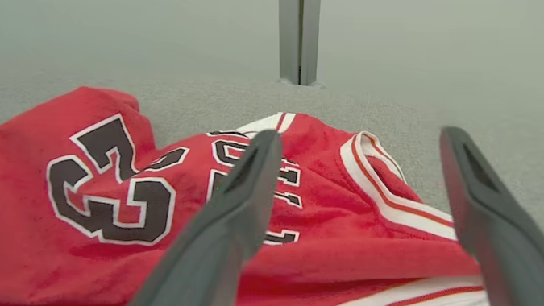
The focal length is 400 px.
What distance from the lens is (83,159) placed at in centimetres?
25.7

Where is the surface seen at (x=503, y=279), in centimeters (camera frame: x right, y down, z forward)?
(4.0, 2.2, 6.5)

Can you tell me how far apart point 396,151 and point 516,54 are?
0.481m

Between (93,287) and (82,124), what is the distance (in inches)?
3.94

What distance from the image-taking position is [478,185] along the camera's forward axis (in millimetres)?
79

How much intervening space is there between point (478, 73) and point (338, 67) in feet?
0.886

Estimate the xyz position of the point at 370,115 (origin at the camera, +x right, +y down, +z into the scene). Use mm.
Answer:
(104, -39, 413)

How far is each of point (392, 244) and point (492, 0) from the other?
0.593 metres

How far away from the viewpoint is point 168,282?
6.9cm

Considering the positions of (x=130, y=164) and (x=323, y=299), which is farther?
(x=130, y=164)

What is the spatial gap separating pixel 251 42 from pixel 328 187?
22.16 inches

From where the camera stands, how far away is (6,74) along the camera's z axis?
500 millimetres

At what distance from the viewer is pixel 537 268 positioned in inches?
2.42

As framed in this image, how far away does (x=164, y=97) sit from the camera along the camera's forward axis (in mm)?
442

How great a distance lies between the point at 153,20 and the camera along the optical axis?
2.678ft

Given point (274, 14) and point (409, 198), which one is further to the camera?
point (274, 14)

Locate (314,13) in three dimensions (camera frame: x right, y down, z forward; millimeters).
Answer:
(78, -261, 720)

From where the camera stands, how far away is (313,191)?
0.925 feet

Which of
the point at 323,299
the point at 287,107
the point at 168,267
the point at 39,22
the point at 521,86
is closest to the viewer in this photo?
the point at 168,267

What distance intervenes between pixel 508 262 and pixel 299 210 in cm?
20.7

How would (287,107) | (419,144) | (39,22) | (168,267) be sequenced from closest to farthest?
(168,267) → (419,144) → (287,107) → (39,22)

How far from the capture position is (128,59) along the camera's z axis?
2.891ft

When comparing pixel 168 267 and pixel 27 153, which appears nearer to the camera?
pixel 168 267
